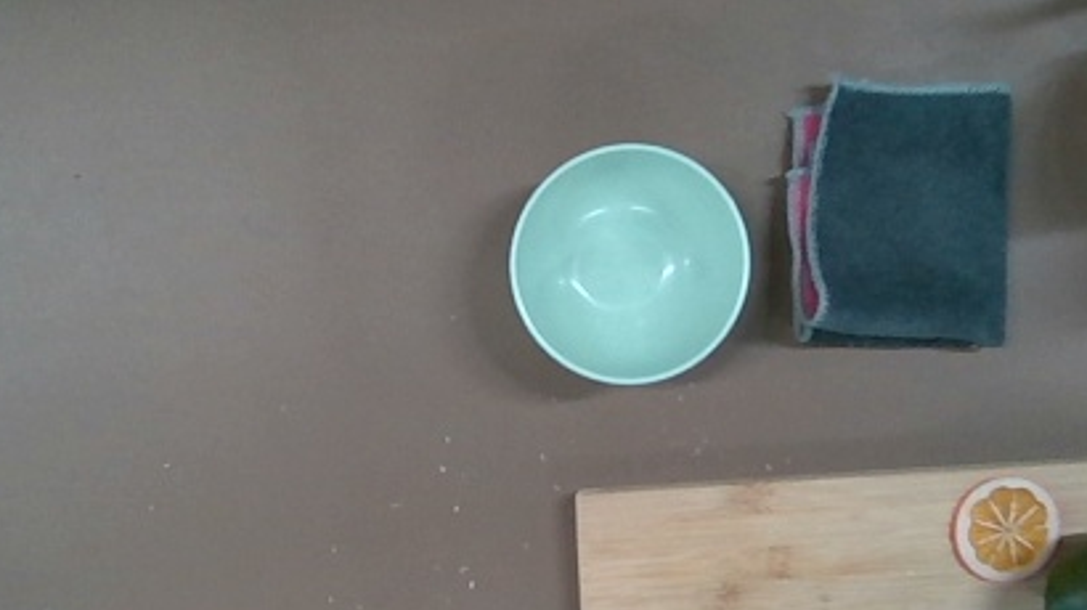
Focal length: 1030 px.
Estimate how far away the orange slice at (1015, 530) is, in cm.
55.4
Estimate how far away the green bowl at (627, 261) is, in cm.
52.6
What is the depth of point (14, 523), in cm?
59.3
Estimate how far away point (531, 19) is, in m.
0.560
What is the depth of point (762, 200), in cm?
56.4
